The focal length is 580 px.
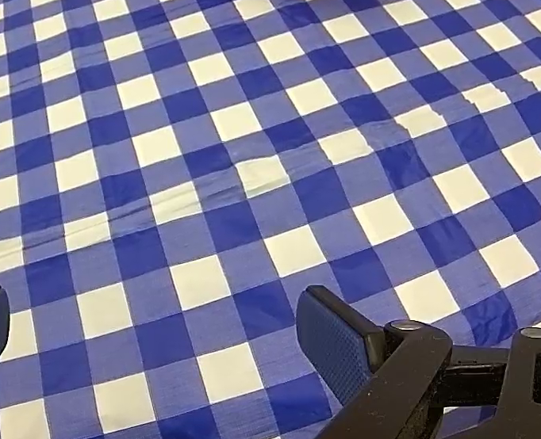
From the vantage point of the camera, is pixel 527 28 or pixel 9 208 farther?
pixel 527 28

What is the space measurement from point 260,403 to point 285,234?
0.329ft

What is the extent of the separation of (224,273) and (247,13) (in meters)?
0.232

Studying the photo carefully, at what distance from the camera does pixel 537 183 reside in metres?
0.351

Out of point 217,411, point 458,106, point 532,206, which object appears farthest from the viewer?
point 458,106

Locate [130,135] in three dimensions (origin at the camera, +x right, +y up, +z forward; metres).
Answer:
(-0.095, 0.057, 0.392)

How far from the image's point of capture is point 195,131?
391 mm

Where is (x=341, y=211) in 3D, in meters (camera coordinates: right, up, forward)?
(0.042, 0.004, 0.348)

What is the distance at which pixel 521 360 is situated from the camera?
3.31 inches

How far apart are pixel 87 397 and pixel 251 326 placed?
3.69 inches

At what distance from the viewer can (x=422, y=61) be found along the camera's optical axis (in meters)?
0.417

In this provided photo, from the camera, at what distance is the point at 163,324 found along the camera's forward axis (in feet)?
1.029

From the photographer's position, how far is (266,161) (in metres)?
0.367

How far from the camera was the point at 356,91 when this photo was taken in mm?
403

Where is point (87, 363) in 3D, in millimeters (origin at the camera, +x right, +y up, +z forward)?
(-95, -79, 301)

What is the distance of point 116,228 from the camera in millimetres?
344

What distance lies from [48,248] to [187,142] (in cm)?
11.5

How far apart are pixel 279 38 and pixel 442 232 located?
0.200 m

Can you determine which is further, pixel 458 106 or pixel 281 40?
pixel 281 40

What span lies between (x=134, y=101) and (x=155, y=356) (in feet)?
0.633

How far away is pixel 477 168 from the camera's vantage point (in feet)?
1.183

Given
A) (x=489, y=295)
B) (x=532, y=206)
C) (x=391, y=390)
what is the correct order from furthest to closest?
1. (x=532, y=206)
2. (x=489, y=295)
3. (x=391, y=390)

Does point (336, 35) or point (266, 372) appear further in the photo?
point (336, 35)
